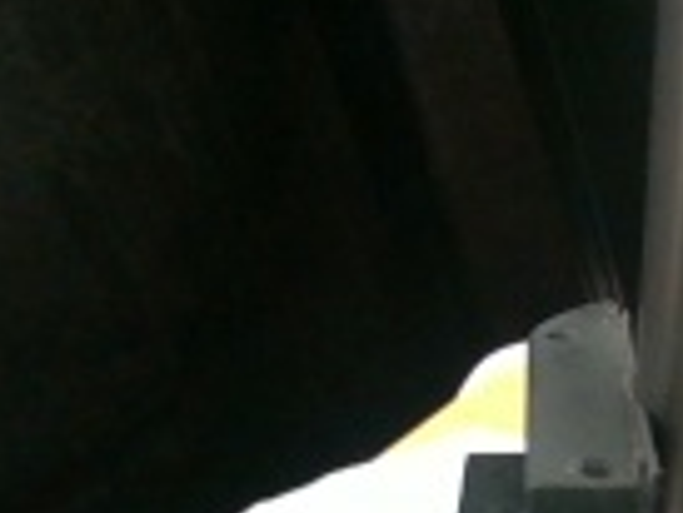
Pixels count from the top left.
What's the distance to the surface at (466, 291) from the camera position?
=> 1682 millimeters
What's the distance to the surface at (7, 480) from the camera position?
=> 1316 millimeters
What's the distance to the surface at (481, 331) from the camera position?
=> 1709 millimeters
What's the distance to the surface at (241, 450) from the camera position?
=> 1474 millimeters
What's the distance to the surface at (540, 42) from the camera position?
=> 1551 millimeters
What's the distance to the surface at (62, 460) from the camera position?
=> 1346 millimeters
